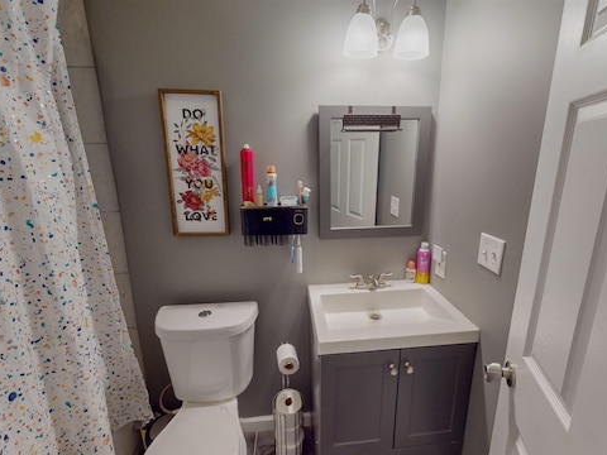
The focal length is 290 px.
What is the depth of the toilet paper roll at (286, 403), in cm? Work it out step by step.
Edge pixels: (273, 402), (302, 402)
True span ~ 13.8 cm
Apparent span = 302 - 273 = 29 px
Depth = focal length * true span / apparent span = 290 * 13.8 / 29 = 138.0 cm
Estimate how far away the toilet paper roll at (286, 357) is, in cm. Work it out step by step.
Edge pixels: (287, 342), (287, 375)
True span ~ 14.4 cm
Apparent span = 375 - 342 = 33 px
Depth = focal length * true span / apparent span = 290 * 14.4 / 33 = 126.5 cm
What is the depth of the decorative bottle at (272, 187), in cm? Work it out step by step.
Edge pixels: (272, 165), (272, 205)
True span ~ 18.1 cm
Apparent span = 205 - 165 = 40 px
Depth = focal length * true span / apparent span = 290 * 18.1 / 40 = 131.2 cm
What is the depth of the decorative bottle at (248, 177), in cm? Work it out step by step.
Edge pixels: (246, 144), (249, 202)
True span ~ 25.8 cm
Apparent span = sqrt((249 - 246)**2 + (202 - 144)**2) = 58 px
Depth = focal length * true span / apparent span = 290 * 25.8 / 58 = 129.0 cm
